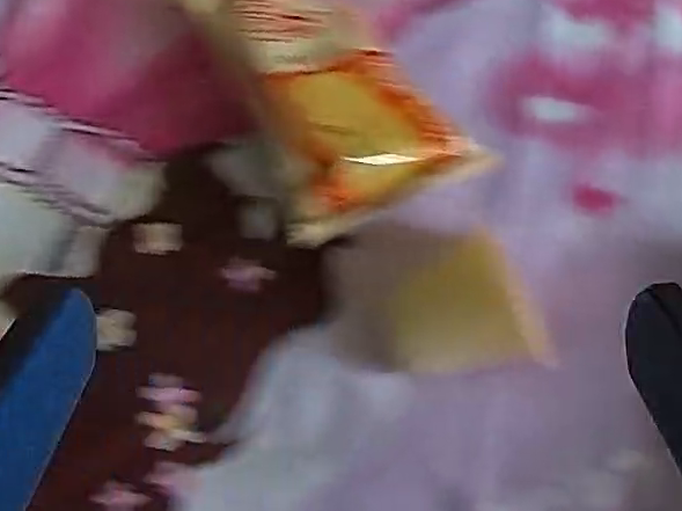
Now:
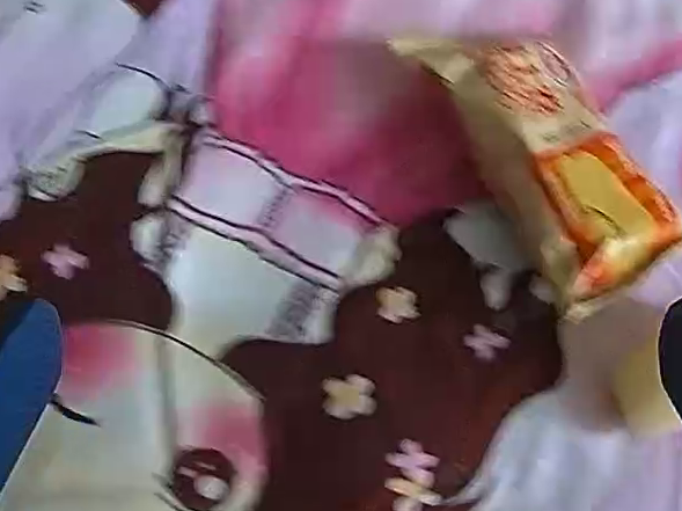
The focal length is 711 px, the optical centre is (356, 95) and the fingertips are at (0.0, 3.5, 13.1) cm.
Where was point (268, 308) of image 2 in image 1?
[40, 246]
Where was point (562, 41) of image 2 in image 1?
out of view
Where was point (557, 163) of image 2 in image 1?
[291, 82]
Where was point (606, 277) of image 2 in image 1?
[347, 197]
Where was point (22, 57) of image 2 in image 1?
out of view
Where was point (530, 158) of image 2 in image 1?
[258, 78]
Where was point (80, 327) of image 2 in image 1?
out of view
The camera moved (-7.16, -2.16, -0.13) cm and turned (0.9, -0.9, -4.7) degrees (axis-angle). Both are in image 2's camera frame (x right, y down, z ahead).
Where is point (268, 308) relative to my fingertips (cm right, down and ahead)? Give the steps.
Match in image 1: (40, 246)
Lens distortion: too large to triangulate
Depth: about 20.1 cm
Right of the camera: about -2.6 cm
Down from the camera: about 6.3 cm
From the fingertips = (right, down, depth) - fingertips = (-2.6, 6.3, 20.1) - (0.0, 3.5, 13.1) = (-2.6, 2.8, 7.0) cm
If I closed now, would that point be between the fingertips? no
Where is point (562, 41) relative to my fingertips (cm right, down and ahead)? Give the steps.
Match in image 1: out of view, so can't triangulate
Depth: about 26.5 cm
Right of the camera: about 7.9 cm
Down from the camera: about -2.1 cm
From the fingertips = (right, down, depth) - fingertips = (7.9, -2.1, 26.5) - (0.0, 3.5, 13.1) = (7.9, -5.6, 13.4) cm
If I closed now, would that point be between the fingertips? no
